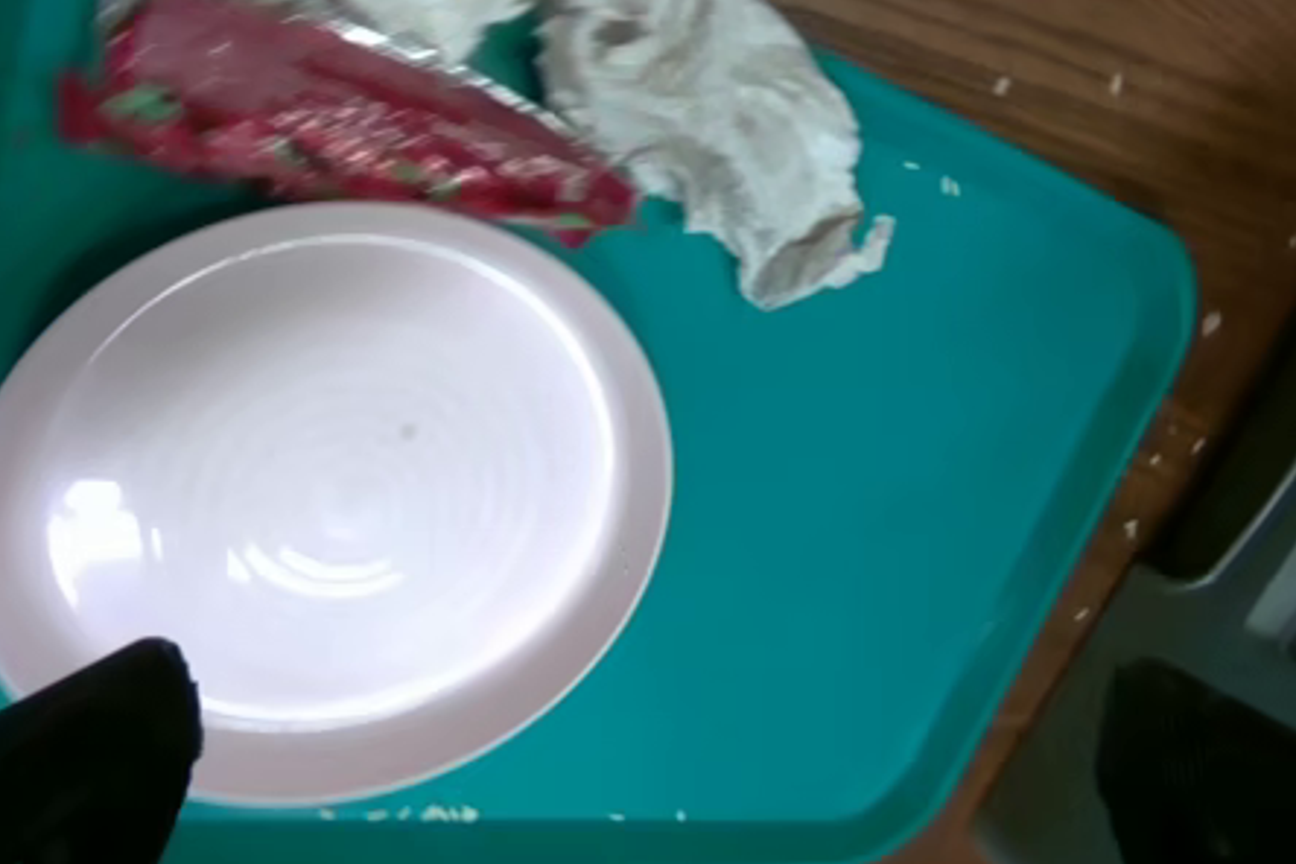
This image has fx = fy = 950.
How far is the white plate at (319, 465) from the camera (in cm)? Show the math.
Actual span: about 18.5 cm
Opposite edges: (38, 339), (602, 653)
Span in pixels = sqrt((602 - 38)^2 + (653 - 339)^2) = 646 px
Depth = focal length * actual span / span in pixels = 950 * 18.5 / 646 = 27.2 cm
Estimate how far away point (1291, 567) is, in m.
0.399
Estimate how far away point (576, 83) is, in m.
0.230
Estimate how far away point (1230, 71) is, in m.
0.358
